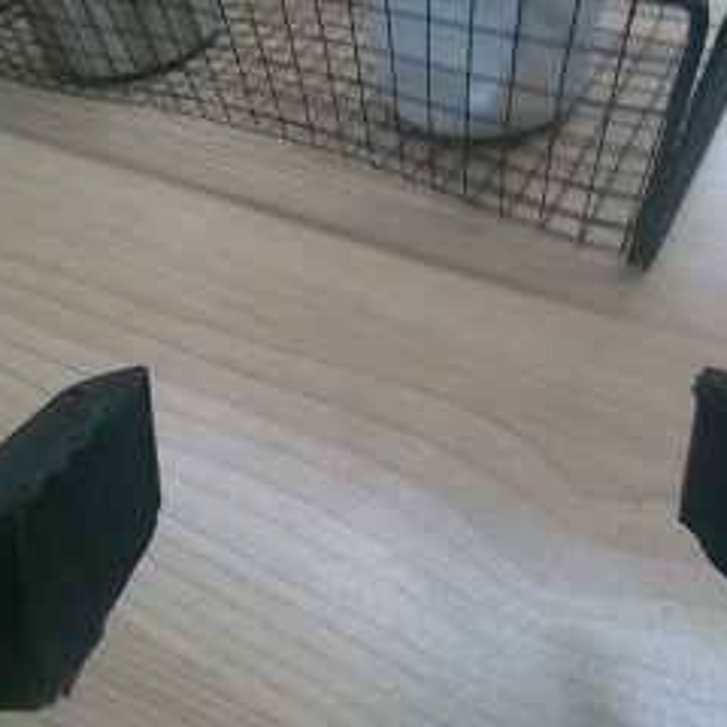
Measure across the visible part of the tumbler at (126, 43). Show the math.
True span ≈ 7.5 cm
Edge pixels: (40, 43), (207, 43)
Apparent span = 207 − 40 = 167 px
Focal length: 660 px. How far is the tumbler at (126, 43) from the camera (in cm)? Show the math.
Distance = focal length × true span ÷ apparent span = 660 × 7.5 ÷ 167 = 29.6 cm
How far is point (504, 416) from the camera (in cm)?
17.3
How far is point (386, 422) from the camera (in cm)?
17.6
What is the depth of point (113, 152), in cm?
27.0
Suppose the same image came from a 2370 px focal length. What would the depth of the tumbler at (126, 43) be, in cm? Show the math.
Distance = focal length × true span ÷ apparent span = 2370 × 7.5 ÷ 167 = 106.4 cm
